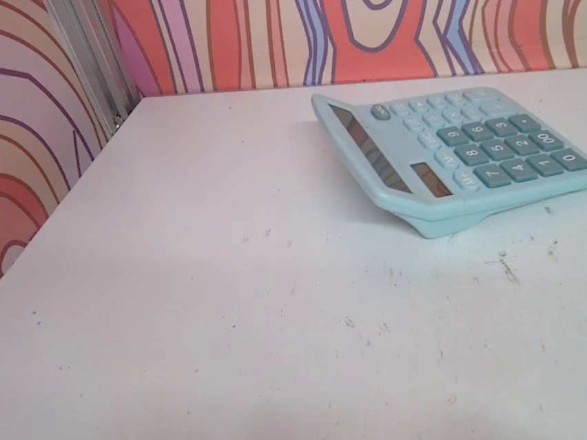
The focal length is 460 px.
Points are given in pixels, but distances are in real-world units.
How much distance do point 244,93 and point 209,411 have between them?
11.72 inches

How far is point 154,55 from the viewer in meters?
0.49

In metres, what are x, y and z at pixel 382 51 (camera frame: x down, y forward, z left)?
(-0.142, 0.438, -0.082)

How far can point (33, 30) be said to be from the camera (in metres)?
0.42

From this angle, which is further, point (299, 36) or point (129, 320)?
point (299, 36)

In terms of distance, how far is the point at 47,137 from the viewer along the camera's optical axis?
1.418 feet

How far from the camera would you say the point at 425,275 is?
24.2 cm

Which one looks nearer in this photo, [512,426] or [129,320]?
[512,426]

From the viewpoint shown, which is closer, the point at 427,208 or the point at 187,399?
the point at 187,399

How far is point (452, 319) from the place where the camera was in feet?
0.72

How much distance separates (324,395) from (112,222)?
19.9 cm

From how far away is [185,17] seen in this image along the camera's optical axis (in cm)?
45.8

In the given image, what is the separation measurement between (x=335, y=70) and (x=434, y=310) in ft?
0.95

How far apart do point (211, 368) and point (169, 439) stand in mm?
36

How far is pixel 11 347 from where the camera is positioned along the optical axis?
25.5 cm

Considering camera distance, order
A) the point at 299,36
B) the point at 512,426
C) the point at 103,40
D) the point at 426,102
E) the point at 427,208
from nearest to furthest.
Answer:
the point at 512,426, the point at 427,208, the point at 426,102, the point at 299,36, the point at 103,40

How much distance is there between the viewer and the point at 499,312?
8.57 inches

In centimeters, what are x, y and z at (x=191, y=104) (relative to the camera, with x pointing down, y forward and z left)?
(-9.7, 43.9, 9.3)

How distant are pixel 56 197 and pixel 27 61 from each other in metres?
0.11

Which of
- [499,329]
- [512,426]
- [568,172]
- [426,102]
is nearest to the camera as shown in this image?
[512,426]

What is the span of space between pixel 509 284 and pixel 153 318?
0.19 metres

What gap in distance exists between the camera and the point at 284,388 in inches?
8.21

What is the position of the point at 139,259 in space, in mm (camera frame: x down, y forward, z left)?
(24, 291, 96)
